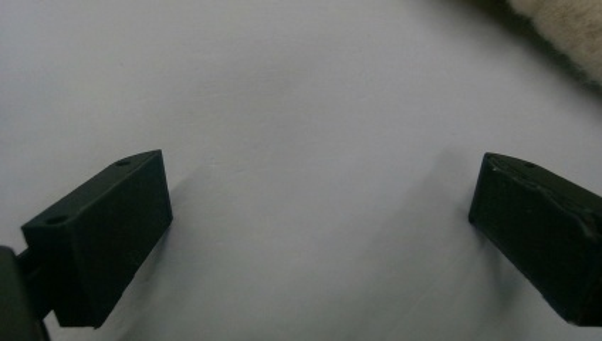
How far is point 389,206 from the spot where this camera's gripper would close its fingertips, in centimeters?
2.4

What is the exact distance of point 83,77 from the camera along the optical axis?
0.118 meters

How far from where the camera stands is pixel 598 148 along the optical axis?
0.363 feet

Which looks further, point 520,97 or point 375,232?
point 520,97

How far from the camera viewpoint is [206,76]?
0.120 metres

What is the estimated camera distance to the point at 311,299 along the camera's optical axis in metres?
0.089

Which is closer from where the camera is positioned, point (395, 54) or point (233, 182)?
point (233, 182)

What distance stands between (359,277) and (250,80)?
81 mm

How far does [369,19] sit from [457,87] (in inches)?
1.87

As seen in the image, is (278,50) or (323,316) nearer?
(323,316)

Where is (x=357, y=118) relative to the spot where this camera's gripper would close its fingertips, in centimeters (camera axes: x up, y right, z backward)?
(2.1, 1.1, -0.2)

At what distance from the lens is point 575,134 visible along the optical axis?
4.45 inches

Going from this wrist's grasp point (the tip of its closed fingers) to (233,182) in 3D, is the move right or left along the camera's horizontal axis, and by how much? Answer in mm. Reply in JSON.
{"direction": "left", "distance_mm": 32}

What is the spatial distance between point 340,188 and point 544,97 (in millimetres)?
91

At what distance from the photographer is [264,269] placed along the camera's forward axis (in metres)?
0.092

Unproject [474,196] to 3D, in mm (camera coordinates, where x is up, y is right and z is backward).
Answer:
(-8, 51, -90)

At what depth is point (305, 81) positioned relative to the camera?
4.71 inches

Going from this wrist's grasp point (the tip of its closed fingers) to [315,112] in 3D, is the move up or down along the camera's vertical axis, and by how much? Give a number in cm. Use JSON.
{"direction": "up", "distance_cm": 2.3}

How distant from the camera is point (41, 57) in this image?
0.122 m

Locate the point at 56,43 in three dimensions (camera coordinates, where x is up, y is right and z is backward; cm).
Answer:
(5.2, -10.0, -12.4)

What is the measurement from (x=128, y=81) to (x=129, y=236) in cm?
7.5

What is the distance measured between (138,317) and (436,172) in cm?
10.3

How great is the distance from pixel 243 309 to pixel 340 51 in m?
0.101

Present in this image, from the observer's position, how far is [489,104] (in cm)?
11.7

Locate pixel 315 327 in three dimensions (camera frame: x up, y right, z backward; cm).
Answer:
(-4.4, 0.4, -8.6)
